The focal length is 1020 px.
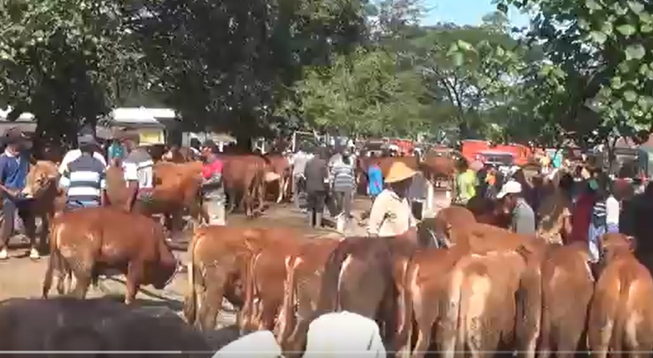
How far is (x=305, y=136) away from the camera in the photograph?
44.7m

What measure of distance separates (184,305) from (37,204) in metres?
6.04

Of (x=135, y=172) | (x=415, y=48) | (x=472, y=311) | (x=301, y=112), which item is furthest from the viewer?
(x=415, y=48)

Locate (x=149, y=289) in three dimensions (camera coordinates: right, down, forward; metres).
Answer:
(-2.15, 1.33, 12.41)

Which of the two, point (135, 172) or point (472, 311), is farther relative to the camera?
point (135, 172)

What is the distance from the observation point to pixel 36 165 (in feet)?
49.1

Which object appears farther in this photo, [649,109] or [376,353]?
[649,109]

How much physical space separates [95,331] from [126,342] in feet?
0.35

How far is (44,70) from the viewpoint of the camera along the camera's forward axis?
1829cm

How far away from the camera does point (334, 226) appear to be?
70.9 feet

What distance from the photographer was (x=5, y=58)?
55.8ft

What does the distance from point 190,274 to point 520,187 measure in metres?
6.62

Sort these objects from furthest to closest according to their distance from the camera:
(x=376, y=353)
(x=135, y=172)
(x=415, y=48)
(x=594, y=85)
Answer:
(x=415, y=48) > (x=135, y=172) > (x=594, y=85) > (x=376, y=353)

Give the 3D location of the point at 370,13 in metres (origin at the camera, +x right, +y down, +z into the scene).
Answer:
(1.62, -6.11, 37.82)

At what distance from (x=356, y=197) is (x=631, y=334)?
23625 millimetres

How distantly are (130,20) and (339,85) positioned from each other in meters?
21.3

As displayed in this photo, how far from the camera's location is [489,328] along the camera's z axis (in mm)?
7875

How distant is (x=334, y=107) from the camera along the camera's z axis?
133 feet

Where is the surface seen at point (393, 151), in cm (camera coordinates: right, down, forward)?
(239, -99, 3637)

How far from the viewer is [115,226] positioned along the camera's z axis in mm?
10464

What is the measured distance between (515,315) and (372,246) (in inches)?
49.9

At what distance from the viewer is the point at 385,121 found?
4700 cm

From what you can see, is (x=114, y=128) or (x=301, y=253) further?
(x=114, y=128)
